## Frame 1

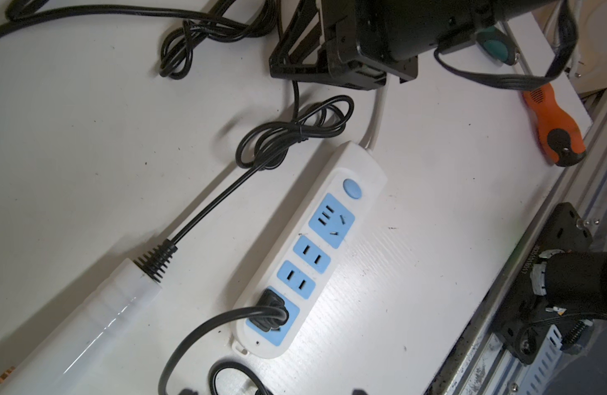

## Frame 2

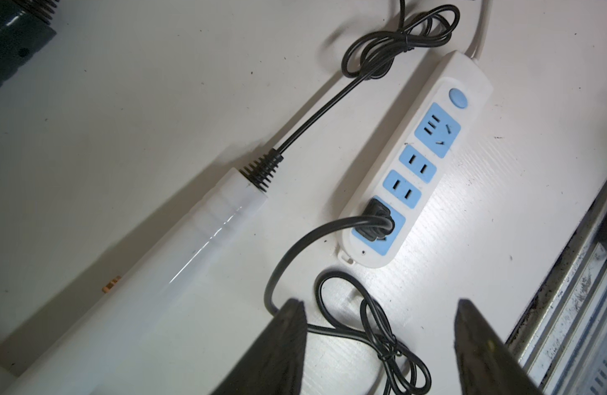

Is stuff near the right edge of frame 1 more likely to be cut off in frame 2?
Yes

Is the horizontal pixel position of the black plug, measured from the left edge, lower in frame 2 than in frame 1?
No

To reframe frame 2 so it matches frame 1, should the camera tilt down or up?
Up

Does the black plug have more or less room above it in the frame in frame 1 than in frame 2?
More

